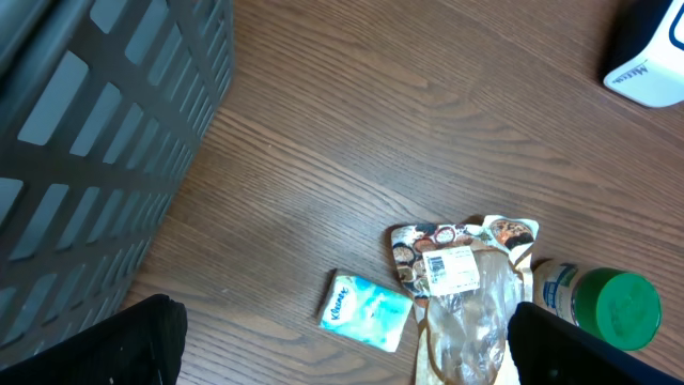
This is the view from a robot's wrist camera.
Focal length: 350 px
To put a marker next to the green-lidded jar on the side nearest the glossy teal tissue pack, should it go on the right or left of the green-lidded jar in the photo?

left

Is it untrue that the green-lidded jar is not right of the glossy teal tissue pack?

yes

